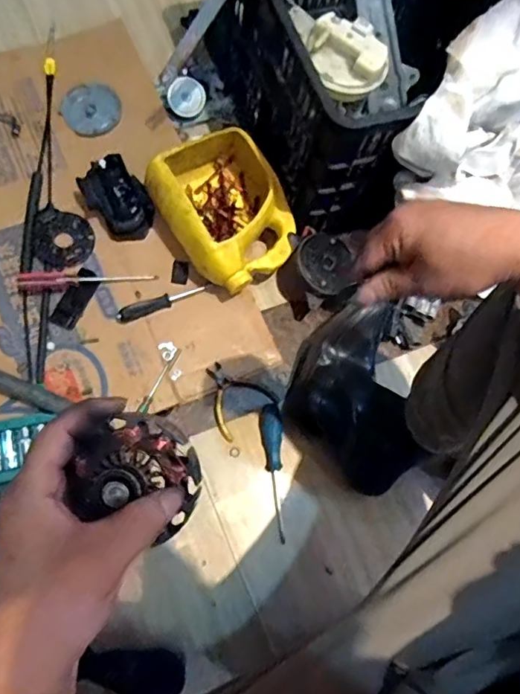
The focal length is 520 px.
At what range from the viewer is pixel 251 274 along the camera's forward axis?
2.638 ft

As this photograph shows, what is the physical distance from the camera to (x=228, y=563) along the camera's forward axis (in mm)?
718

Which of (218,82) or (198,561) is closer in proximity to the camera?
(198,561)

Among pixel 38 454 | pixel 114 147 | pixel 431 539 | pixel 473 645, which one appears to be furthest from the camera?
pixel 114 147

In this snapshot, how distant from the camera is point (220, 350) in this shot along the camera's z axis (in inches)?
31.60

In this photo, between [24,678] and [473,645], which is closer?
[24,678]

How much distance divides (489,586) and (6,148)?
928mm

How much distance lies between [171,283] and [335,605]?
1.752 ft

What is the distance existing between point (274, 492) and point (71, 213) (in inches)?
21.16

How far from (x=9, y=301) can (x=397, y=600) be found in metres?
0.689

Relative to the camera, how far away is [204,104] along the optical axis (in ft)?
3.109

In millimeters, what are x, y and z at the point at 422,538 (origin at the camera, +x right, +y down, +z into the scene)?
(127, 150, 397)

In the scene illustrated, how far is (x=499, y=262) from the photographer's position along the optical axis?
33.9cm

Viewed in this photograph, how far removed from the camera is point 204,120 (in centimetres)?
95.9

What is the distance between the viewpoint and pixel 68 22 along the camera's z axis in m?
1.015

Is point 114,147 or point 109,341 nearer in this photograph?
point 109,341

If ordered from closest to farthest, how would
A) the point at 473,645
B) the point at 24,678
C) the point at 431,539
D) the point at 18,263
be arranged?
the point at 24,678, the point at 473,645, the point at 431,539, the point at 18,263

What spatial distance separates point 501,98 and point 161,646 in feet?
2.743

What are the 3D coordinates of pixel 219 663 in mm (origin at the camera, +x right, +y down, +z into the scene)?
(-53, 416, 663)

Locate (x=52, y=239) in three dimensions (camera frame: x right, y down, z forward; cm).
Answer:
(-32.3, -16.5, 82.1)

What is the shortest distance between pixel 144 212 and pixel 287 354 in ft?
1.023

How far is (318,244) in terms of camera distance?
827 millimetres

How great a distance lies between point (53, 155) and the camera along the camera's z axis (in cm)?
88.7
